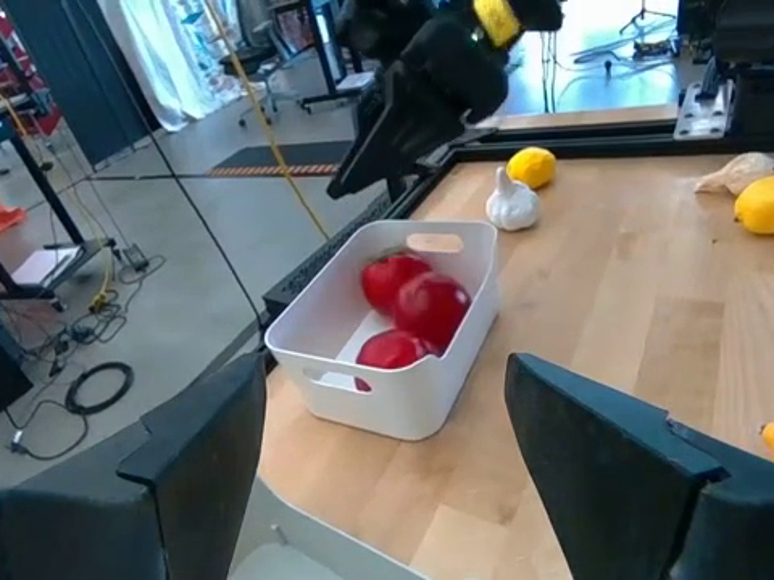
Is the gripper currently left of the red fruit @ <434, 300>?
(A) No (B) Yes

B

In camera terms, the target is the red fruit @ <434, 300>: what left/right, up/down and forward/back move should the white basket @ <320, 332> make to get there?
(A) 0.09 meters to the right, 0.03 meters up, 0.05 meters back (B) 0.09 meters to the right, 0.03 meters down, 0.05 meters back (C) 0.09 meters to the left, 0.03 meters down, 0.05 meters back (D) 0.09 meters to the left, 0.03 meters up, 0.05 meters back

A

